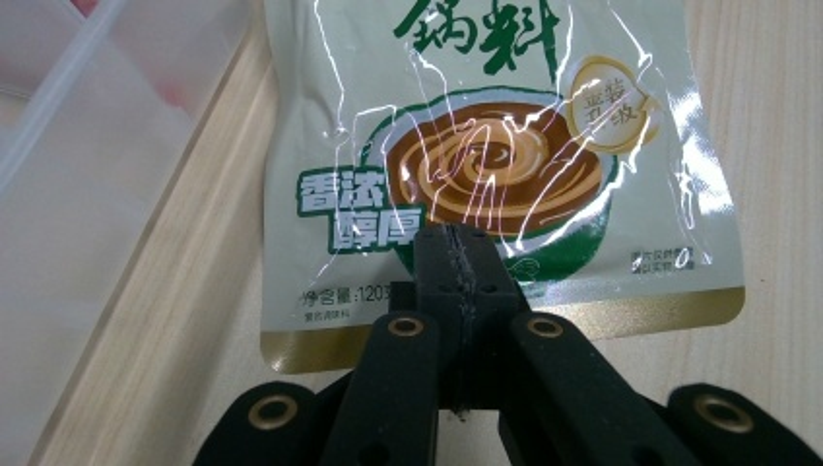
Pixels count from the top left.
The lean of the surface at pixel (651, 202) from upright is 77 deg.
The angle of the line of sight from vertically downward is 18 deg.
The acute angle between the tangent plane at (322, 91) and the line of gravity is 70 deg.
